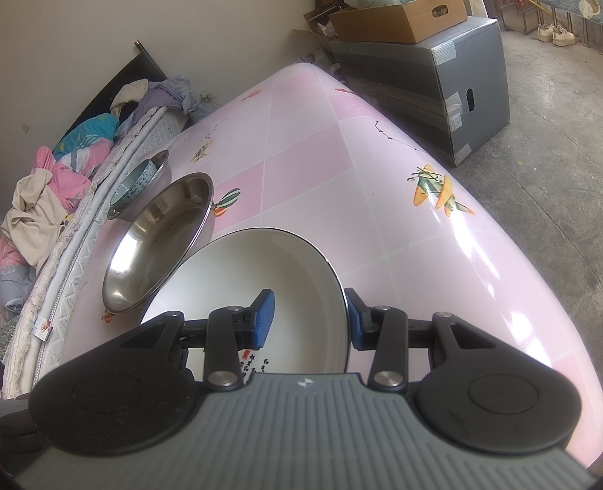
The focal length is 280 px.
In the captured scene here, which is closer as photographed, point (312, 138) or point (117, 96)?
point (312, 138)

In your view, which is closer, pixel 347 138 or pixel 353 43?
pixel 347 138

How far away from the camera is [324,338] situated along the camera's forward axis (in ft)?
0.43

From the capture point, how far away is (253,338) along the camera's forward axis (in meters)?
0.09

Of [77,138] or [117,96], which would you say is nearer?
[77,138]

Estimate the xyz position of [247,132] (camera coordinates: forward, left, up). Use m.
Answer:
(0.438, 0.095, 0.160)

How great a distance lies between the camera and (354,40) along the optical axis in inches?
31.42

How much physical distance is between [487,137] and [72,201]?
5.381 feet

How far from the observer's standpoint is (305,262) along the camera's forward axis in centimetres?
15.8

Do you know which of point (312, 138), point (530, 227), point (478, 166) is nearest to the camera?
point (312, 138)

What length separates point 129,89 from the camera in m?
1.52

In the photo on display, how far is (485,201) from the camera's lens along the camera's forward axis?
27.00 inches

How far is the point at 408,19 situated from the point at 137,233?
0.77 meters

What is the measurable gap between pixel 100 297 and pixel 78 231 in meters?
0.56

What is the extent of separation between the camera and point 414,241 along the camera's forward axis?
175 mm

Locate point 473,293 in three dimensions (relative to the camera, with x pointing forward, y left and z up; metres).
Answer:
(0.138, -0.096, -0.036)

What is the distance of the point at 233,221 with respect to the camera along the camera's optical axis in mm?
291

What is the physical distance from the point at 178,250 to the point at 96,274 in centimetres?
26.9

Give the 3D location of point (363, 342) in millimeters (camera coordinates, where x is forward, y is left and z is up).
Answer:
(90, -20, -39)

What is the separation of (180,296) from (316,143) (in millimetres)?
215

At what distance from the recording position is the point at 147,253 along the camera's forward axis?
1.119ft

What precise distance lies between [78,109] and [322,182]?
2.48 metres

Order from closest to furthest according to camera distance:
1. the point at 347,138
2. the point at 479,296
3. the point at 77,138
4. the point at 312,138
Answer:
the point at 479,296 → the point at 347,138 → the point at 312,138 → the point at 77,138
